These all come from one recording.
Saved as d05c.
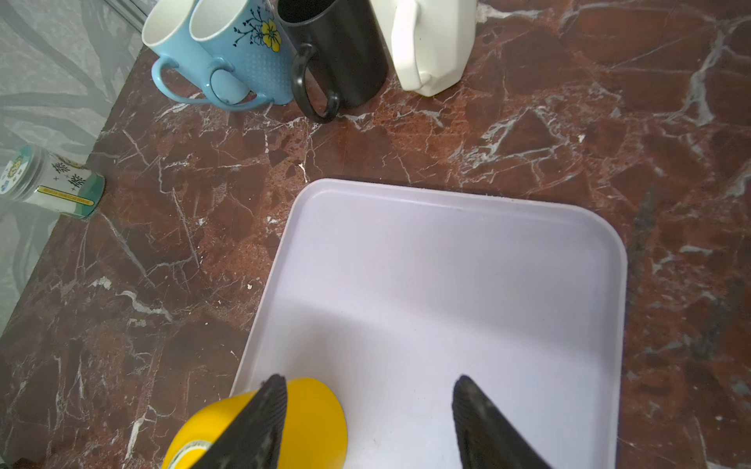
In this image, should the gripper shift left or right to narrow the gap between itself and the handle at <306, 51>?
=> left
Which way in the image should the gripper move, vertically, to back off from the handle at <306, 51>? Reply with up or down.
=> down
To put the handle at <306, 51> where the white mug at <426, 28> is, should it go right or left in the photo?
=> right
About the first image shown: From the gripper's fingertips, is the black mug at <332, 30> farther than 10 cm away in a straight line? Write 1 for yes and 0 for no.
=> 1
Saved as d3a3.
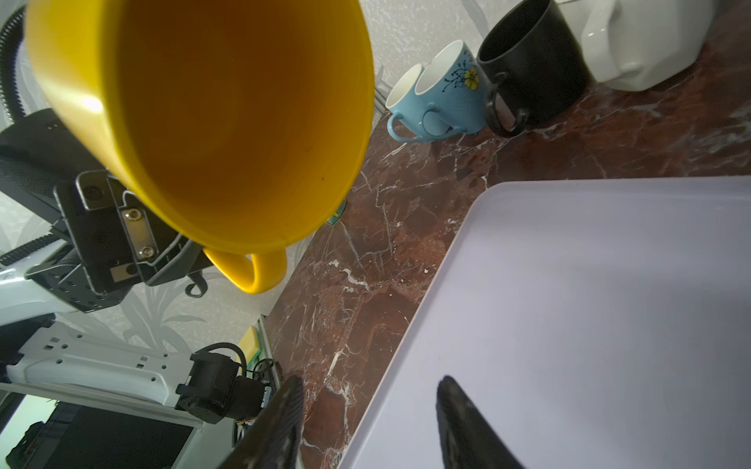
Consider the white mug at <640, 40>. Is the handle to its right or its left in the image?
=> left
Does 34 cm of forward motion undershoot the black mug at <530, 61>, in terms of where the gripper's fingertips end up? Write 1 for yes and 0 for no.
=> 0
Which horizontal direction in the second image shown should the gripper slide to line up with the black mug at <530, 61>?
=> right
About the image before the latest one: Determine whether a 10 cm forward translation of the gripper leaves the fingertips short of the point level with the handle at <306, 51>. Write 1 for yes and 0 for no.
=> 1
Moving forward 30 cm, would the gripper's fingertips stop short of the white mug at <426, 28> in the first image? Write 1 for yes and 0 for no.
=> 0
